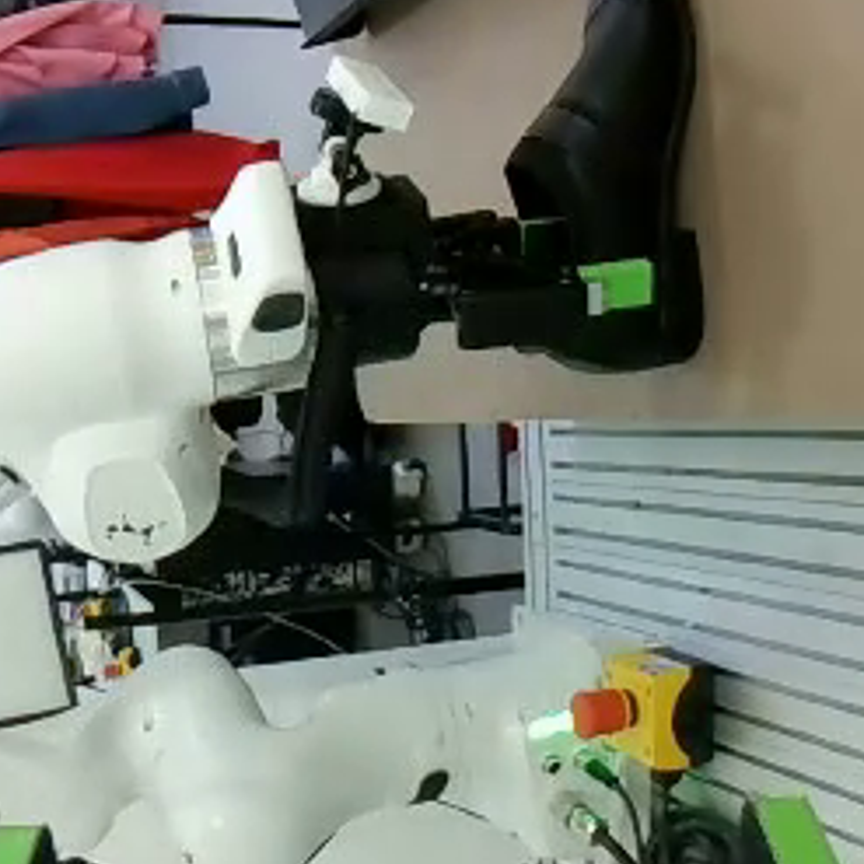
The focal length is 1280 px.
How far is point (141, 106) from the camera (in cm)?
207.7
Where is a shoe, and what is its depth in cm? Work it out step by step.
Location: (599, 155)
Edges: (521, 139), (682, 134)
Apparent size = sqrt((682 - 521)**2 + (139 - 134)**2) = 161 px
True size ~ 9.1 cm
Distance from the camera = focal length * true size / apparent size = 1280 * 9.1 / 161 = 72.3 cm
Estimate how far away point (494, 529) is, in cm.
282.3
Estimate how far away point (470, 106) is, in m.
0.949
